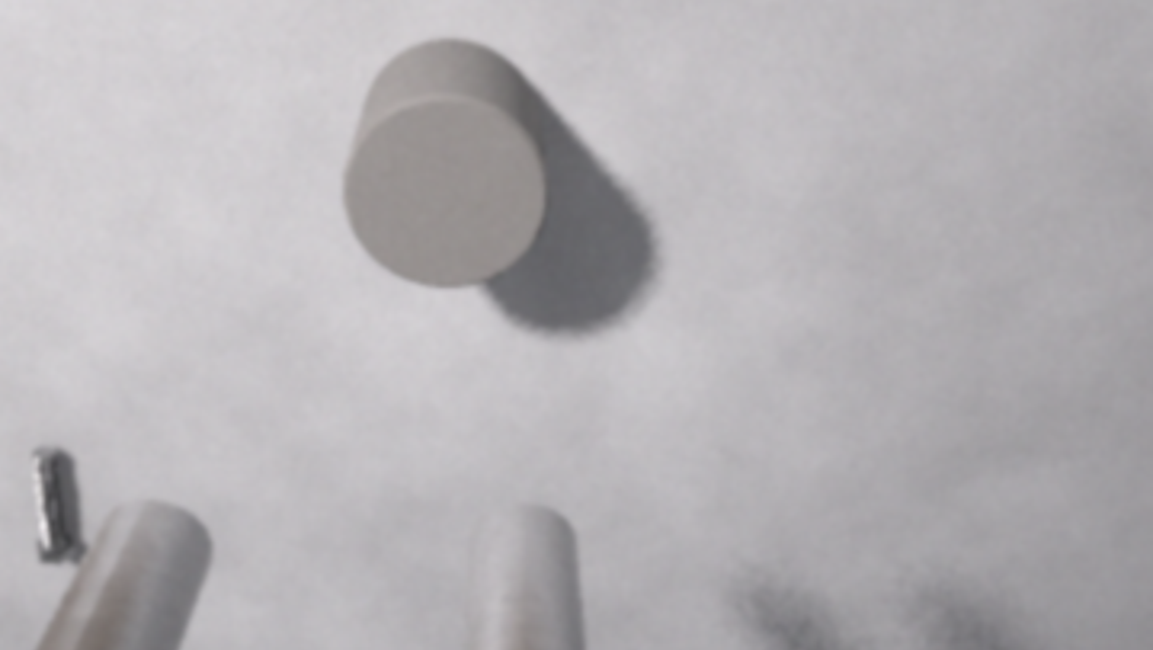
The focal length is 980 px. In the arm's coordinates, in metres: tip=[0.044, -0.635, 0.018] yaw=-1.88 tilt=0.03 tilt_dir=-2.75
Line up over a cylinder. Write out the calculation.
Cylinder: pixel (446, 164)
Going straight down, the gripper lands at: (403, 174)
Error right in the picture ≈ 0.008 m
Error up in the picture ≈ 0.002 m
Picture right, in the arm's axes = (cos(yaw), sin(yaw)) = (cos(-1.88), sin(-1.88)) = (-0.304, -0.953)
Picture up, in the arm's axes = (-sin(yaw), cos(yaw)) = (0.953, -0.304)
Move = error right * picture right + error up * picture up = 0.008 * (-0.304, -0.953) + 0.002 * (0.953, -0.304) = (-0.001, -0.008) m
New position = tip + move = (0.044, -0.635) + (-0.001, -0.008) = (0.043, -0.643) m
Length of the move = sqrt((-0.001)^2 + (-0.008)^2) = 0.008 m
Already lined up (within 0.02 m)? 0.008 < 0.02, so yes
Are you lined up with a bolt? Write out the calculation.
Bolt: pixel (49, 510)
Going straight down, the gripper lands at: (403, 174)
Error right in the picture ≈ -0.105 m
Error up in the picture ≈ -0.110 m
Picture right, in the arm's axes = (cos(yaw), sin(yaw)) = (cos(-1.88), sin(-1.88)) = (-0.304, -0.953)
Picture up, in the arm's axes = (-sin(yaw), cos(yaw)) = (0.953, -0.304)
Move = error right * picture right + error up * picture up = -0.105 * (-0.304, -0.953) + (-0.110) * (0.953, -0.304) = (-0.073, 0.134) m
New position = tip + move = (0.044, -0.635) + (-0.073, 0.134) = (-0.029, -0.501) m
Length of the move = sqrt((-0.073)^2 + 0.134^2) = 0.153 m
Lined up (within 0.02 m)? 0.153 >= 0.02, so no
